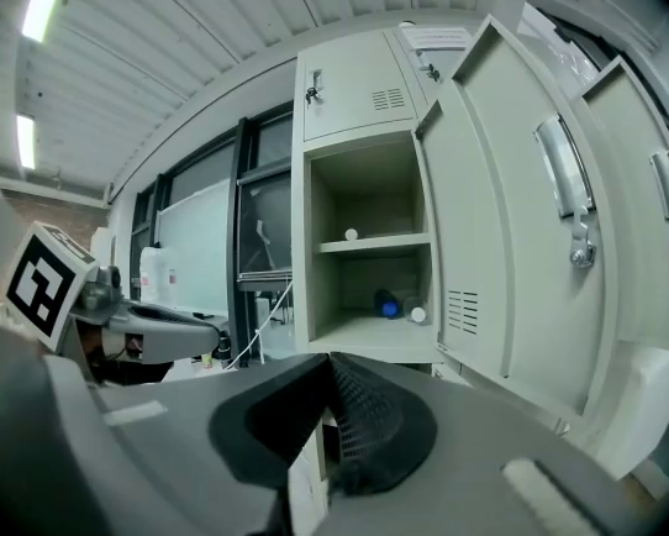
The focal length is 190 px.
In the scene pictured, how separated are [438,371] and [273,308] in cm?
128.7

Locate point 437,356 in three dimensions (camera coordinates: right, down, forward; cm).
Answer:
(18.1, 15.6, 29.0)

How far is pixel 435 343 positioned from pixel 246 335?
1.419m

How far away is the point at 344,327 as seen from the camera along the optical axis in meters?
0.462

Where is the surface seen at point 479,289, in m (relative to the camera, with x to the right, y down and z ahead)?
(0.193, 0.030, 0.214)

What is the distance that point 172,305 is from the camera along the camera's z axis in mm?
1036

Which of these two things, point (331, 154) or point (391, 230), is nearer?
point (331, 154)

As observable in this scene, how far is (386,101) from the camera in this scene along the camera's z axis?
12.69 inches

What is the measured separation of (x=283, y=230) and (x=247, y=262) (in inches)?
14.99

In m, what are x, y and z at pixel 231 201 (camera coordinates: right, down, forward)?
(-0.815, -0.521, 1.314)

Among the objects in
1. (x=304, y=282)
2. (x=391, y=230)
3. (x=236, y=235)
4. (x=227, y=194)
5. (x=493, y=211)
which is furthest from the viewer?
(x=227, y=194)

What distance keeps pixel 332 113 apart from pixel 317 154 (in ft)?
0.367

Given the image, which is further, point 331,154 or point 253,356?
point 253,356

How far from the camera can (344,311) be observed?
0.663 metres

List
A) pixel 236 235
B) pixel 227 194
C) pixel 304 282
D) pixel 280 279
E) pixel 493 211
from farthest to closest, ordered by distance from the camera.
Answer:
pixel 227 194 > pixel 236 235 > pixel 280 279 > pixel 304 282 > pixel 493 211

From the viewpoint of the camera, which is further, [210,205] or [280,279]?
[210,205]

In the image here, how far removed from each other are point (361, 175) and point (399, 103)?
9.03 inches

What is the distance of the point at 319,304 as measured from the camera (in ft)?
1.449

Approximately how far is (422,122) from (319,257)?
1.186ft

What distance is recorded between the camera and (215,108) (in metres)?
1.212

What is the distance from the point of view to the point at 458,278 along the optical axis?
0.850 ft

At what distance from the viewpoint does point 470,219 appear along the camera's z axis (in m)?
0.218

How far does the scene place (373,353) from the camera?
324 millimetres
